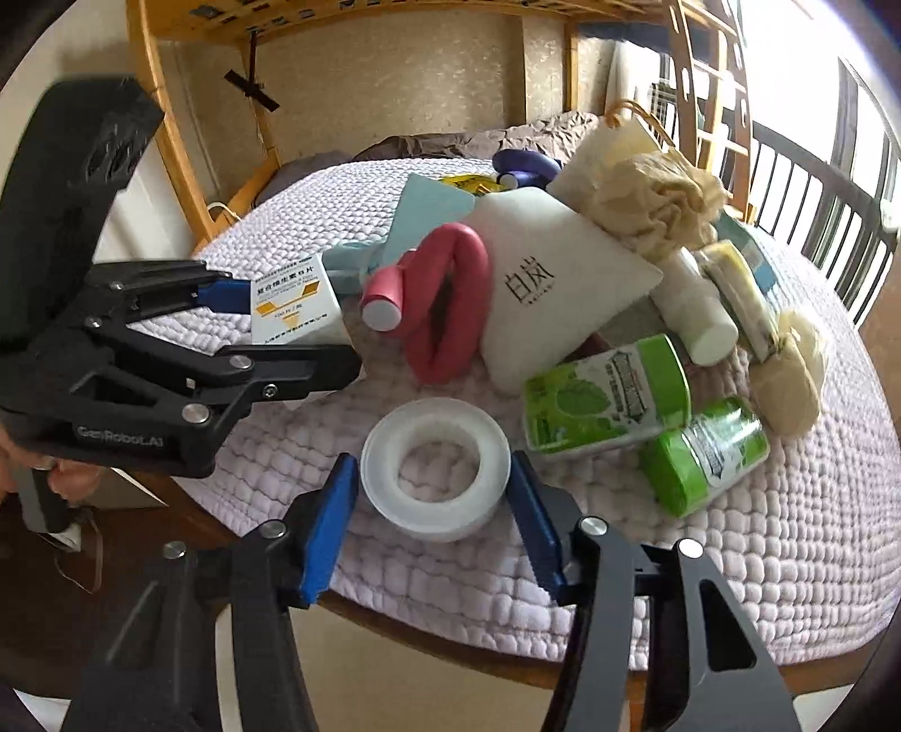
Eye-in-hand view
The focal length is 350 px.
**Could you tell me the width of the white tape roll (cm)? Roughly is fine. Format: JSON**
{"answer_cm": 5}

